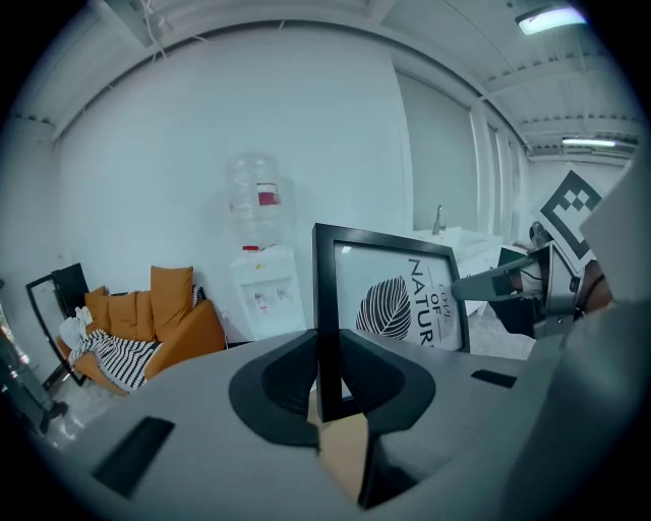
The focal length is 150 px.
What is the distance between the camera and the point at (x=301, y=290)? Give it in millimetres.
1066
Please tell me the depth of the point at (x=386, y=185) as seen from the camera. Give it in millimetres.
1017
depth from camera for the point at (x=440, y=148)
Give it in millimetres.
1198
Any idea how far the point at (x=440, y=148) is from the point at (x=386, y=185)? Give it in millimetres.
1023
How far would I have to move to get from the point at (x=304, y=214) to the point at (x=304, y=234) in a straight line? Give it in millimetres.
129
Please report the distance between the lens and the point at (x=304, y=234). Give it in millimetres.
973
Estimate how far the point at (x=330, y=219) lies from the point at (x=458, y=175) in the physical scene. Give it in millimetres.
1714
